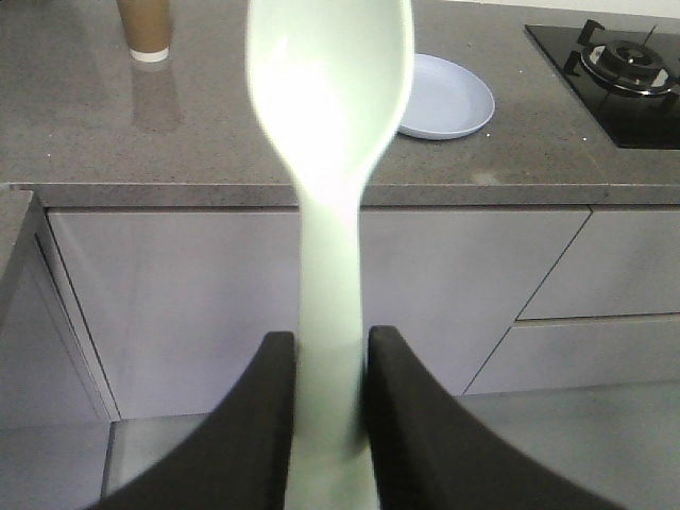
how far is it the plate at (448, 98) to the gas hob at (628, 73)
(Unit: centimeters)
about 36.3cm
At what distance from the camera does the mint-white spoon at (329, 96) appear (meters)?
about 0.132m
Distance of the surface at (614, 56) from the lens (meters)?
about 0.961m
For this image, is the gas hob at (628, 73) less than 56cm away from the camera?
no
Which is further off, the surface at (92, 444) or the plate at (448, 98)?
the surface at (92, 444)
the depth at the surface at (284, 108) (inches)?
about 5.1in
